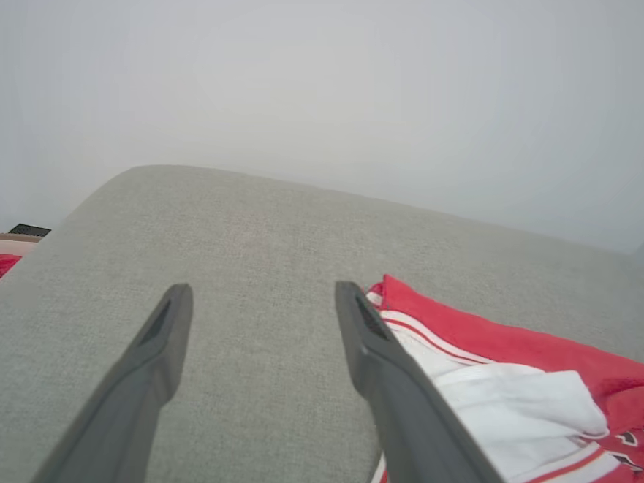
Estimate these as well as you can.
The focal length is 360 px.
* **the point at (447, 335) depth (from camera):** 29.7 centimeters.
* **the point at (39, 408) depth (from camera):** 20.4 centimeters.
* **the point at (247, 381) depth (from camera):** 24.7 centimeters.
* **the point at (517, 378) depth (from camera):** 24.0 centimeters.
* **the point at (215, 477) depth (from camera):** 19.9 centimeters.
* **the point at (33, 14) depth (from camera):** 54.5 centimeters.
